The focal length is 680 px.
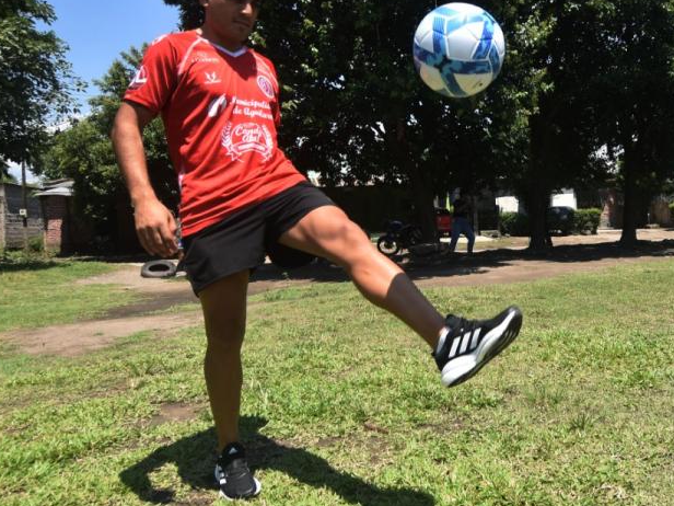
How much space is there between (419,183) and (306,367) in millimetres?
12145

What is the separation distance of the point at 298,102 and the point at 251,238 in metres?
10.6

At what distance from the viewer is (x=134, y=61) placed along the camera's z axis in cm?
3047

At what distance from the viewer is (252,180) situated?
9.01 ft

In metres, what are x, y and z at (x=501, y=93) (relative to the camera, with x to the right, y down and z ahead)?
(3.09, -2.99, 12.27)

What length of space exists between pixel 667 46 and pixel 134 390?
14881mm

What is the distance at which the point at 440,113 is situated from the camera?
588 inches

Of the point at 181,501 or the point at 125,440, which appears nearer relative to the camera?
the point at 181,501

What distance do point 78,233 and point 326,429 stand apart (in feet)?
87.7

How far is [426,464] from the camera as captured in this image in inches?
116

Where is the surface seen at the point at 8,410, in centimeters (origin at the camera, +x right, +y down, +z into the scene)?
(-187, 89, 442)

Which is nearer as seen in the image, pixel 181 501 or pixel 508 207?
pixel 181 501

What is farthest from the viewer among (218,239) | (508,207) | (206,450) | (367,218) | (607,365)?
(508,207)

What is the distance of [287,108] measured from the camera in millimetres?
12842

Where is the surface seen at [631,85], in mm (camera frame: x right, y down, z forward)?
(7065, -3995, 15158)

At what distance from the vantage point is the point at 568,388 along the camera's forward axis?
386 centimetres

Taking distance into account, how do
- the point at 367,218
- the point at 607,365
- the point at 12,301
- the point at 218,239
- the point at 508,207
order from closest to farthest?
the point at 218,239
the point at 607,365
the point at 12,301
the point at 367,218
the point at 508,207

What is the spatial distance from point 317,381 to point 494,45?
3.61 metres

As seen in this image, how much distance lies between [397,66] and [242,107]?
9.81m

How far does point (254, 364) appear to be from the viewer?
5.09 metres

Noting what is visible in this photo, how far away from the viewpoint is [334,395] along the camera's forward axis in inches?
160

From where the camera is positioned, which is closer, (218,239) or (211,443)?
(218,239)

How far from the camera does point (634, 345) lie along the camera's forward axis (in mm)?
4764
